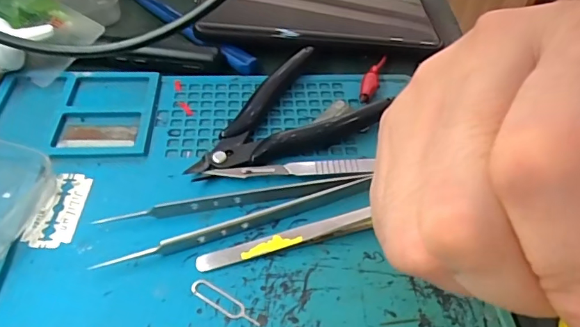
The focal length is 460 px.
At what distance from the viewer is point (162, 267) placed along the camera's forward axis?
194 mm

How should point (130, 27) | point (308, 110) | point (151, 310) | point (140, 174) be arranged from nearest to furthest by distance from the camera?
point (151, 310), point (140, 174), point (308, 110), point (130, 27)

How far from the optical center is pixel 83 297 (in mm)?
184

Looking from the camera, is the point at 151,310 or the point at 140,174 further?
the point at 140,174

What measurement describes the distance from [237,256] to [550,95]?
0.489ft

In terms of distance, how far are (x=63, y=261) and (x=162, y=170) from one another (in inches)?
2.48

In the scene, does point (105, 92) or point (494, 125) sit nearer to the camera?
point (494, 125)

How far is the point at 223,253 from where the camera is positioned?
199mm

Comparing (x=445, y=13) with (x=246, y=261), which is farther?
(x=445, y=13)

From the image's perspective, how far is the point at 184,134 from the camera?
0.25 m

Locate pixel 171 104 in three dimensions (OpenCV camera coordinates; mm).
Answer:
(-69, -34, 267)

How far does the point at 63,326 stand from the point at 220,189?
0.287 feet

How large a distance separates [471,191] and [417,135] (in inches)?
1.16

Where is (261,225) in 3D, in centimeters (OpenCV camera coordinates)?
(-1.3, 2.9, 21.2)

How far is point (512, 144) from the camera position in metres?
0.07

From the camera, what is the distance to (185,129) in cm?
25.3

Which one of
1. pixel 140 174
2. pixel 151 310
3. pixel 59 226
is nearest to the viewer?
pixel 151 310

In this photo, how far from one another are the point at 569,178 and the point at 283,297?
13.9cm

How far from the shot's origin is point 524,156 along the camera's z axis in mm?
72

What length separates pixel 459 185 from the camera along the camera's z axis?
0.273ft

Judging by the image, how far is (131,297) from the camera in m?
0.18

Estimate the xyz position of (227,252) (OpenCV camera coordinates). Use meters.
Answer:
(-0.027, 0.039, 0.199)

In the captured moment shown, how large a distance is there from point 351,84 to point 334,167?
7.6 cm
